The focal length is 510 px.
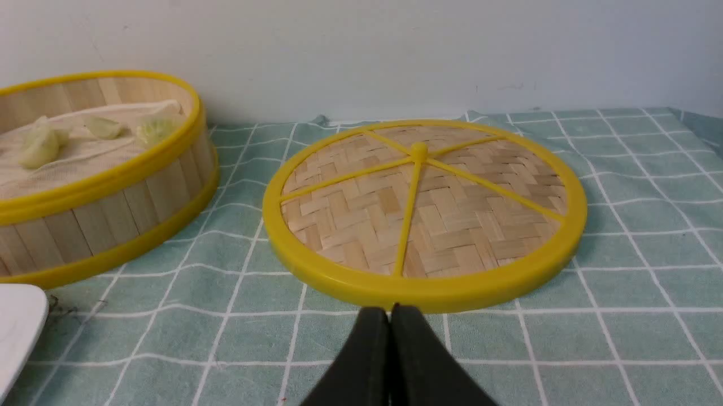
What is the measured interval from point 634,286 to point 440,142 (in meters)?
0.20

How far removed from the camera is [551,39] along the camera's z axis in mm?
508

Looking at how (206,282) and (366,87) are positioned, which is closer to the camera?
(206,282)

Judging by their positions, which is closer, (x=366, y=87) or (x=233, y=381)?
(x=233, y=381)

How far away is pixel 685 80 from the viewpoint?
531 mm

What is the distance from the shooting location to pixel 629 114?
538mm

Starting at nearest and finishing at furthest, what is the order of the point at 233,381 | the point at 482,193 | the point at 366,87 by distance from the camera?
the point at 233,381 < the point at 482,193 < the point at 366,87

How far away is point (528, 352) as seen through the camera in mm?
290

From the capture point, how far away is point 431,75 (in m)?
0.54

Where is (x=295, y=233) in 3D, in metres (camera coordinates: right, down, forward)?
(-0.048, 0.019, 0.371)

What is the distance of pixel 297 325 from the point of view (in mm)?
320

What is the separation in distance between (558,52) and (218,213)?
366 millimetres

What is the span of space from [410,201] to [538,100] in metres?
0.25

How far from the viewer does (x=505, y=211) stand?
37.5 centimetres

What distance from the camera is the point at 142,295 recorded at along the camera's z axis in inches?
13.84

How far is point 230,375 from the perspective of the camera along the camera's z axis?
29.2 centimetres

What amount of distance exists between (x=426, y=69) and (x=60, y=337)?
1.317ft

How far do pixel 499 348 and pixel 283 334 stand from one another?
129 millimetres

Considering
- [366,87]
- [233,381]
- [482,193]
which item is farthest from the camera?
[366,87]

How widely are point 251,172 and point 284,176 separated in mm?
62

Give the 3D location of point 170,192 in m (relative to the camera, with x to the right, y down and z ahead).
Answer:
(-0.149, -0.012, 0.400)

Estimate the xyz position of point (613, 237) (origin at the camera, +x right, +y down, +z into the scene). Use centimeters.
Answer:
(18.0, 2.1, 36.7)

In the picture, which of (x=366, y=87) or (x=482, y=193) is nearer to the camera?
(x=482, y=193)
